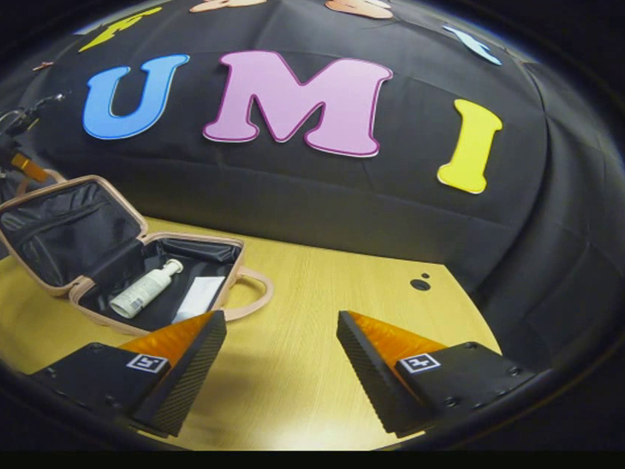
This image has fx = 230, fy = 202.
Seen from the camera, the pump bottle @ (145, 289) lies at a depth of 26.4 cm.
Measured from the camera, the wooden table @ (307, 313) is 37.4 cm away.
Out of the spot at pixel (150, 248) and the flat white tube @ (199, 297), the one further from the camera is the spot at pixel (150, 248).
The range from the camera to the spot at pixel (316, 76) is 33.6 cm.
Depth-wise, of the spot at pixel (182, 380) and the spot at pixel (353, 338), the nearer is the spot at pixel (182, 380).
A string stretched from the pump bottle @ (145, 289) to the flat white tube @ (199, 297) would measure 9.3 cm.
